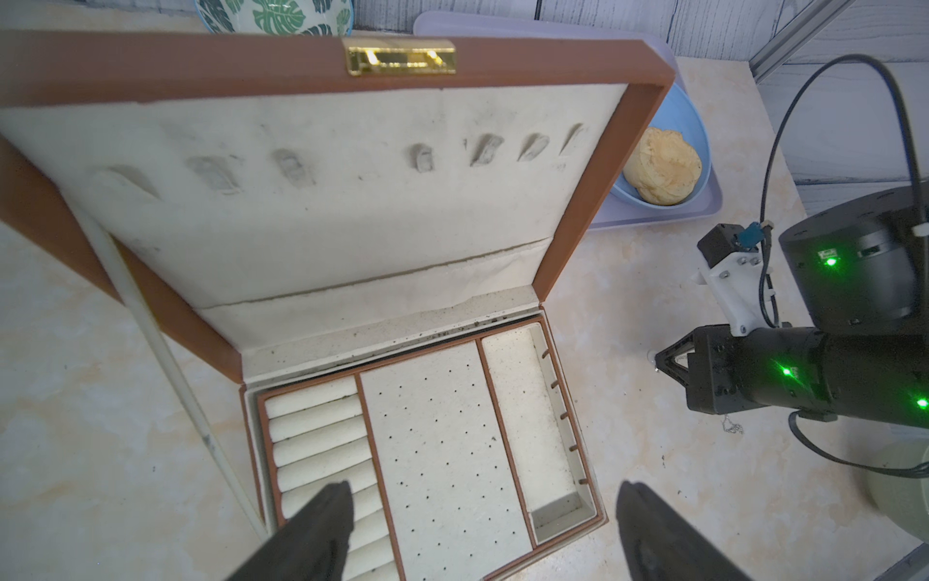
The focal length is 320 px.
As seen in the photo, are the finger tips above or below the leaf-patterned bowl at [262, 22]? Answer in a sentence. In the photo, the finger tips are below the leaf-patterned bowl at [262, 22].
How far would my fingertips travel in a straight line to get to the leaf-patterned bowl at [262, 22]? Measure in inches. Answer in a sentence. Measured from the fingertips, the leaf-patterned bowl at [262, 22] is 16.7 inches away.
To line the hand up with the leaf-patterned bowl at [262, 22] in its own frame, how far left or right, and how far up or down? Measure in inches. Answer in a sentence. The in-plane displacement from the gripper axis to the leaf-patterned bowl at [262, 22] amounts to 8.0 inches left and 6.9 inches up.
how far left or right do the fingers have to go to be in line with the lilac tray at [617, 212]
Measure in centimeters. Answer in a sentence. For the fingers to line up with the lilac tray at [617, 212], the hand should shift 17.1 centimeters right.
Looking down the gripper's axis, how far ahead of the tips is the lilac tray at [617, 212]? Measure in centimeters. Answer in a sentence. Along the tool axis, the lilac tray at [617, 212] sits beyond the tool tip by 33.4 centimeters.
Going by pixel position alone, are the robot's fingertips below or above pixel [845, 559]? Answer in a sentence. In the picture, the robot's fingertips are above pixel [845, 559].
